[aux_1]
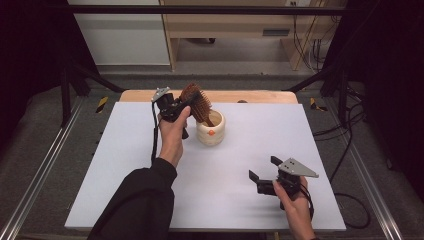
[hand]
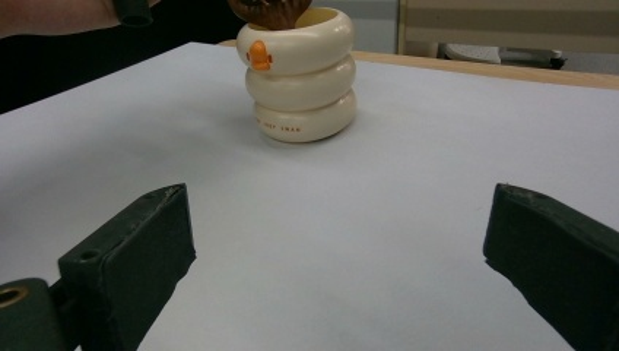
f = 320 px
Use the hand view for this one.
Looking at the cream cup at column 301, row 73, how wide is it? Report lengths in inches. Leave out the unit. 3.9
